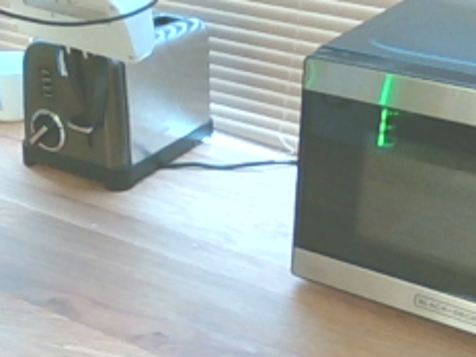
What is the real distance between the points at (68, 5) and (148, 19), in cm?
10.1
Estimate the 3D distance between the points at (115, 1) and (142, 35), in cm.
4.6
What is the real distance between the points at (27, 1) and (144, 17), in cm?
16.9
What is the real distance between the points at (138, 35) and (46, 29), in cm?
14.6
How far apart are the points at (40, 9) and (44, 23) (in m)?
0.017
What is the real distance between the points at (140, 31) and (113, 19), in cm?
3.1
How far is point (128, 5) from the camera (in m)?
0.826
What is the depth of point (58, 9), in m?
0.898
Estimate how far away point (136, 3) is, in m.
0.833
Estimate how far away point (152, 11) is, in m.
0.850
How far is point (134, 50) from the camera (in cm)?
84.6
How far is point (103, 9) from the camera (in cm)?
85.0
